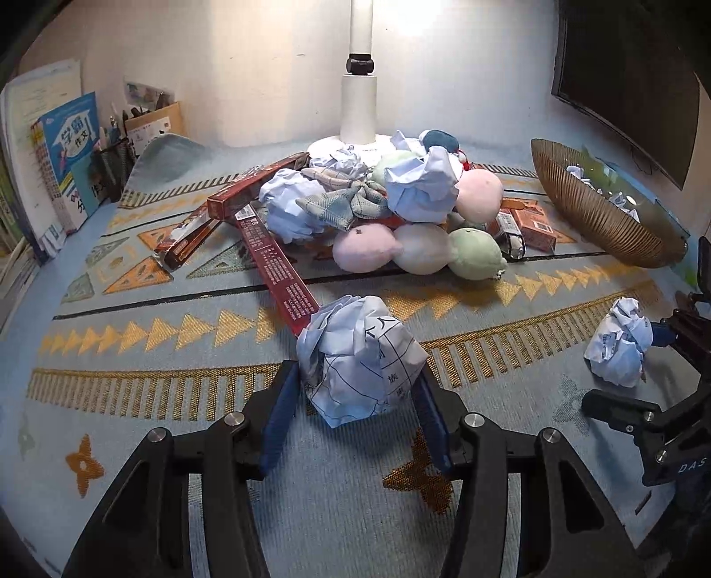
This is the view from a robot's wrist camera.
For this image, determine the depth of the surface at (270, 523). Answer in metres. Digits only.

0.083

how far apart the surface at (217, 327) and the surface at (365, 523)
Answer in metres. Digits only.

0.134

Distance of the surface at (458, 285) from the lens, in metres? Digits only.

0.177

From the surface at (458, 285), how far is the surface at (579, 360), in metres? Digits only.

0.105

What's the distance from my viewpoint to the surface at (217, 327), in metres? Digits only.

0.151

Looking at this photo, is the surface at (365, 311) or the surface at (484, 95) farther from where the picture was taken?

surface at (484, 95)

